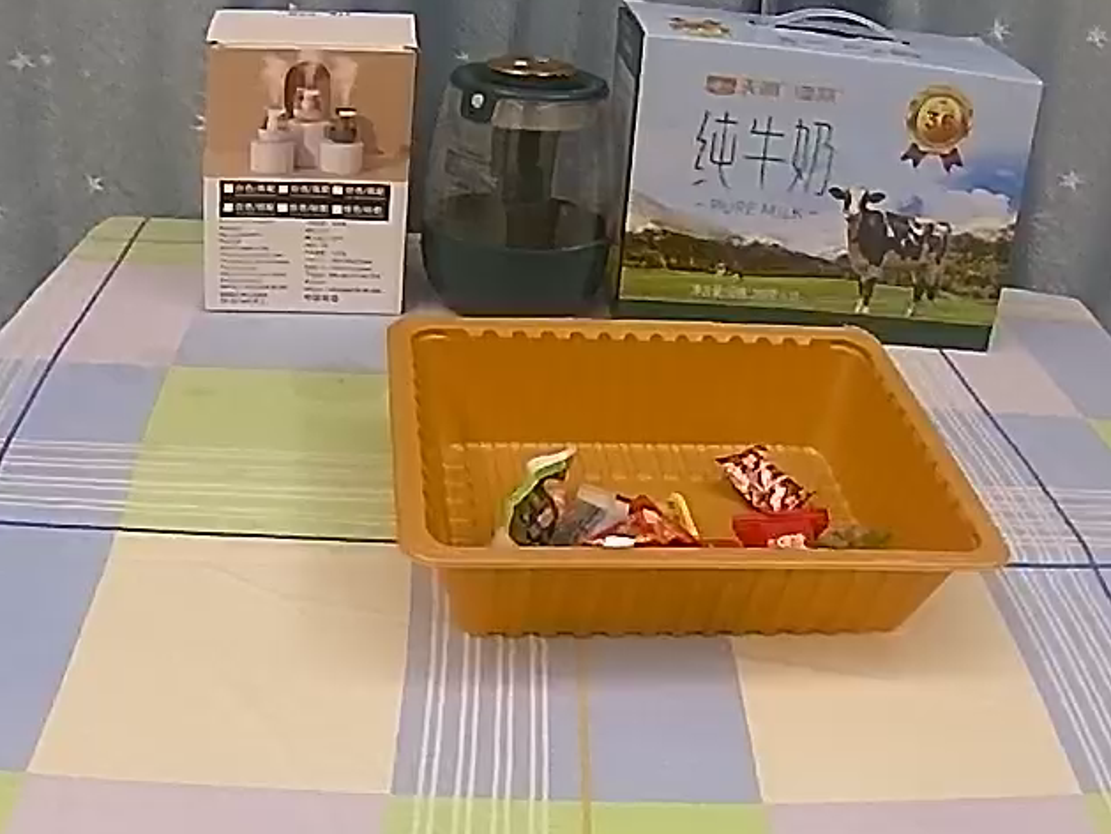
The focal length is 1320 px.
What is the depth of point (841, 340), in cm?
71.7
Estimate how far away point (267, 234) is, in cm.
82.9
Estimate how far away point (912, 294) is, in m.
0.871
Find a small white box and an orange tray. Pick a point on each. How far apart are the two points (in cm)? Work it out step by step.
Small white box: at (308, 94), depth ≈ 77.9 cm
Orange tray: at (652, 405), depth ≈ 72.1 cm
Gap across the image ≈ 29.1 cm
Depth gap = 77.9 - 72.1 = 5.8 cm
Straight-line distance = √(gap across the image² + depth gap²) = √(29.1² + 5.8²) = 29.7 cm
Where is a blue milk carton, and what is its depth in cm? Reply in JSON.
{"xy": [818, 165], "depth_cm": 82.0}
